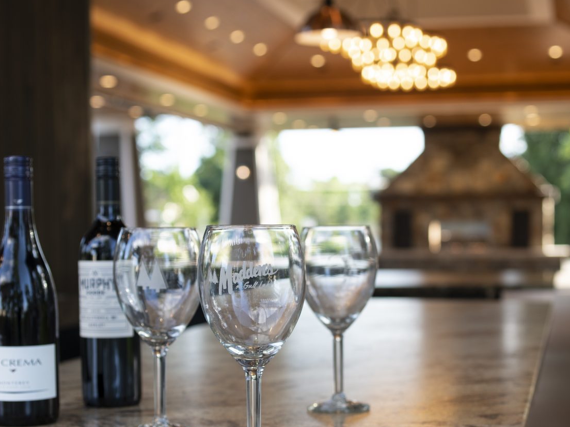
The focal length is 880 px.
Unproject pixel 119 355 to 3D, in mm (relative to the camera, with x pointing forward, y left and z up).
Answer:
(1058, 199, -170)

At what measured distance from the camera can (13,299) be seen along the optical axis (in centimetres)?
100

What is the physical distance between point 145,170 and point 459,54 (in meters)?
15.4

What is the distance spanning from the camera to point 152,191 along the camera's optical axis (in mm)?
26435

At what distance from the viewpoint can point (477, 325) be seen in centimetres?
195

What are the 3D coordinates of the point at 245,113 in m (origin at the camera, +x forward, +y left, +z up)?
(13.64, 0.61, 1.56)

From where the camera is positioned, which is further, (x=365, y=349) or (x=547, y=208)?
(x=547, y=208)

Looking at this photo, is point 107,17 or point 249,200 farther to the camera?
point 249,200

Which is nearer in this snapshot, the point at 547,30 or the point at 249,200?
the point at 547,30

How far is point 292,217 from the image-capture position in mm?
24750

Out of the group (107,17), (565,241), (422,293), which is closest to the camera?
(422,293)

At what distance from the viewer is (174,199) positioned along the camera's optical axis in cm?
2643

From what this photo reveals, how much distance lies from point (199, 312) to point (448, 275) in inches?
59.5

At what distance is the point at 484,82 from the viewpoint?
42.6 ft

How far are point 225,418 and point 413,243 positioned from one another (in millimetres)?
13741

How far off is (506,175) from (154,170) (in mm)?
14252

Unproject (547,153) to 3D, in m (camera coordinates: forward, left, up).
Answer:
(24.52, -7.36, 1.67)

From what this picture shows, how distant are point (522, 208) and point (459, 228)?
106 centimetres

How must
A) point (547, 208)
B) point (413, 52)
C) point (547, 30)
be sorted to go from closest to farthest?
point (413, 52) → point (547, 30) → point (547, 208)

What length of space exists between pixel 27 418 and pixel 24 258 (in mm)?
186

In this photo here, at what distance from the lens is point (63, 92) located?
3413mm

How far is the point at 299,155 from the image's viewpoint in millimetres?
26680

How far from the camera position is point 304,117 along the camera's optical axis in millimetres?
14111
